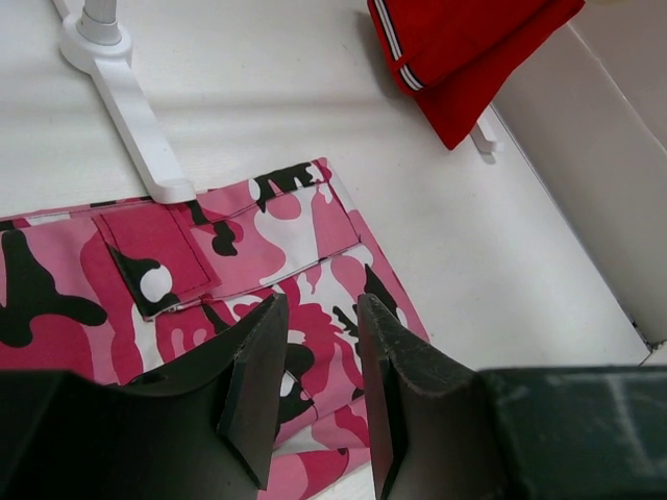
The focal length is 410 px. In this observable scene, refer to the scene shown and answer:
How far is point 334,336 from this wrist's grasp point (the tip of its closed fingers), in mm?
182

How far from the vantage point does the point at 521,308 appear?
50.9cm

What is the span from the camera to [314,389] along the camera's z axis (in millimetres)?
307

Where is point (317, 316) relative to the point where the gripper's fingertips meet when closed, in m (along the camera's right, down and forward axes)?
(-0.010, 0.035, 0.199)

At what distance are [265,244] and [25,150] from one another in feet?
0.662

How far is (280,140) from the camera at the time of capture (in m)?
0.449

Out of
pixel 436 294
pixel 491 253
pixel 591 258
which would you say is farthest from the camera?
pixel 591 258

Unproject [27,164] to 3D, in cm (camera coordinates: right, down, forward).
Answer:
(-24.1, -7.2, 31.5)

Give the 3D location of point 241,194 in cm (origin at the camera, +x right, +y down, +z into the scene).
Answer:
(-8.7, -5.7, 37.4)

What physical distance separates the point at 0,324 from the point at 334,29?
0.547m

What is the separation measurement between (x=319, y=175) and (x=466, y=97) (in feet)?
0.884

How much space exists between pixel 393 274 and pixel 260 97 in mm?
254

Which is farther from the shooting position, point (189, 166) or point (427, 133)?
point (427, 133)

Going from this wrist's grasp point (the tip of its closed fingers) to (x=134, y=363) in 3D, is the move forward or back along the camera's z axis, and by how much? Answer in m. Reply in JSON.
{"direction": "forward", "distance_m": 0.118}

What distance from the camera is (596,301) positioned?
1.948ft

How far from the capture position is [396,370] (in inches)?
3.01

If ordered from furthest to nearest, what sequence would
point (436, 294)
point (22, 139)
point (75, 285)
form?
point (436, 294)
point (22, 139)
point (75, 285)

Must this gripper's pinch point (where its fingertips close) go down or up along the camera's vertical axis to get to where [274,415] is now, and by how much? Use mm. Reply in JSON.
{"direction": "down", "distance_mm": 32}

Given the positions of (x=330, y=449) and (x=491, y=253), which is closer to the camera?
(x=330, y=449)

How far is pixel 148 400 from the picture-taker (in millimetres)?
44

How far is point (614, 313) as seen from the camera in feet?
1.974

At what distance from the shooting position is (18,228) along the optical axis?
11.31 inches

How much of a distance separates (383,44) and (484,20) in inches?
5.75

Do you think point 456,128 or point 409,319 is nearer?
point 409,319

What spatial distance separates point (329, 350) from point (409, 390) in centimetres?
25.3

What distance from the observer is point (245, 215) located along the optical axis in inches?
14.60

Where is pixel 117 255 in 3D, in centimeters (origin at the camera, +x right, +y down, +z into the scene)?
(-16.0, 0.0, 29.7)
